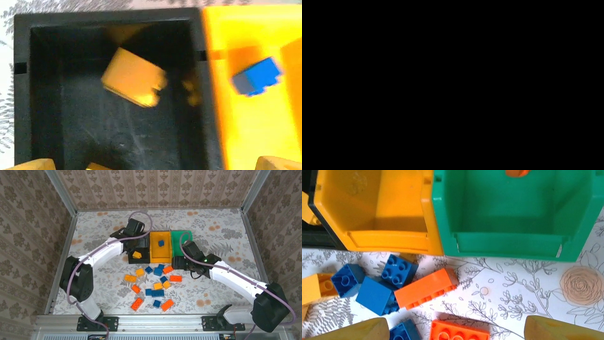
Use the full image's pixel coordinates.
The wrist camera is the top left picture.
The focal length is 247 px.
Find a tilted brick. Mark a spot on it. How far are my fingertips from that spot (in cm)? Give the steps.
Where the fingertips would meet: pixel (155, 168), depth ≈ 9.4 cm
Tilted brick: pixel (135, 77), depth ≈ 19.4 cm
Forward = object depth - fingertip depth = 19.4 - 9.4 = 10.0 cm
Right of the fingertips ≈ -1.4 cm
Down from the fingertips ≈ -3.5 cm
Straight-line distance = sqrt(forward^2 + right^2 + down^2) = sqrt(10.0^2 + (-1.4)^2 + (-3.5)^2) = 10.7 cm
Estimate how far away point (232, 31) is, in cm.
19.0
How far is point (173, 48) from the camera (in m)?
0.20
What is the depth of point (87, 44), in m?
0.19
